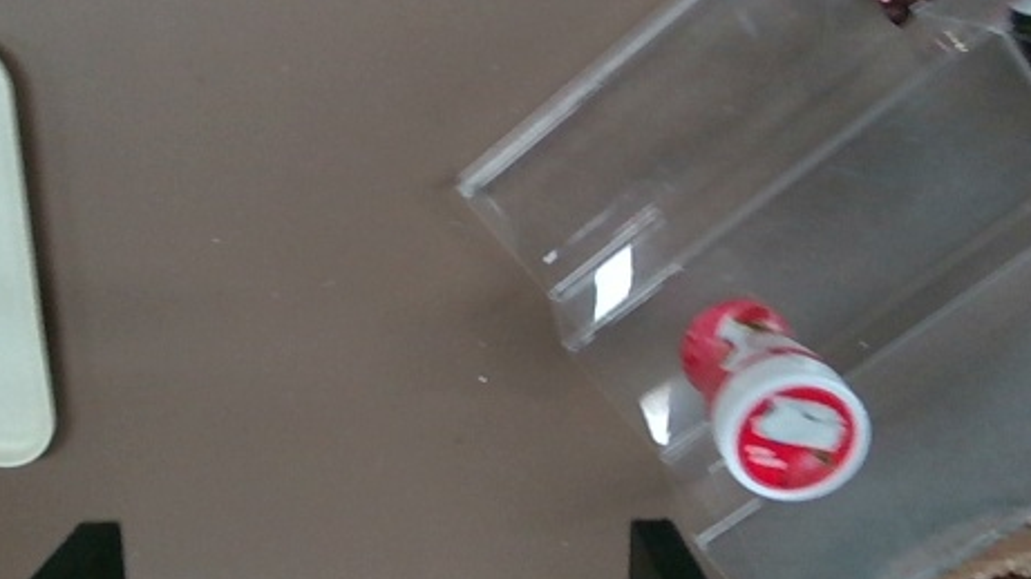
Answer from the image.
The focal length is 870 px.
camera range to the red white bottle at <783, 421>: 323 mm
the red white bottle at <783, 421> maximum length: 92 mm
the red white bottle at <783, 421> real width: 52 mm
